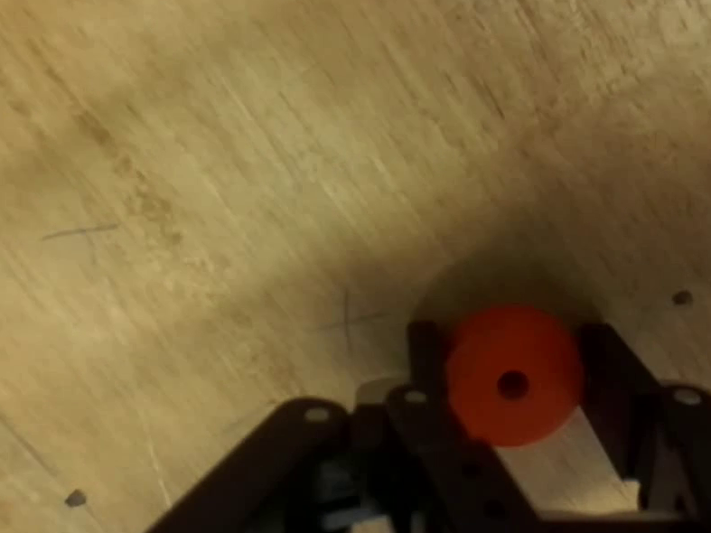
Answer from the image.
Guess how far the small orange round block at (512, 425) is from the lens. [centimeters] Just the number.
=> 15.6
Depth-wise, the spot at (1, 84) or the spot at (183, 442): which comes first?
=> spot at (1, 84)
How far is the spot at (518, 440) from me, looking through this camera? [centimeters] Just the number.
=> 15.7
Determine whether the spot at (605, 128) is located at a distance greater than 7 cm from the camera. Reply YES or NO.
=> YES.
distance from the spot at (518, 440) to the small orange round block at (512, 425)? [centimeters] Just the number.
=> 0.4
